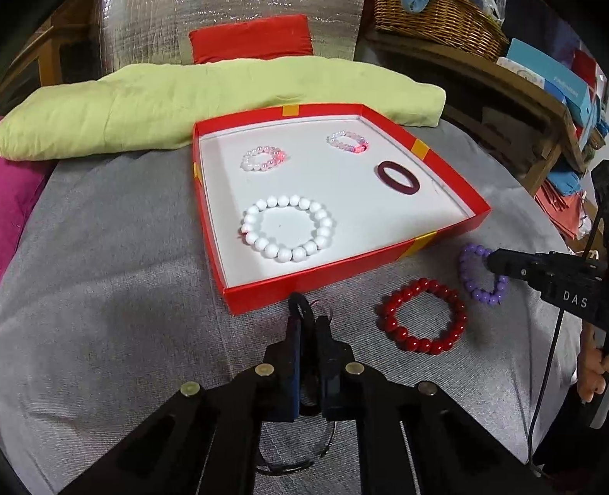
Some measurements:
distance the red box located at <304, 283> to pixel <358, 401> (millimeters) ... 81
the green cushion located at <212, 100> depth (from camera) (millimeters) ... 264
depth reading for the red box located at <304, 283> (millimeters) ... 138
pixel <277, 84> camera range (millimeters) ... 300
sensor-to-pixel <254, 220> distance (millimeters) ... 177
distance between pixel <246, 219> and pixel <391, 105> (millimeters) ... 361
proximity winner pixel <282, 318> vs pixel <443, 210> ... pixel <282, 318>
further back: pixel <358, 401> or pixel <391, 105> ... pixel <391, 105>
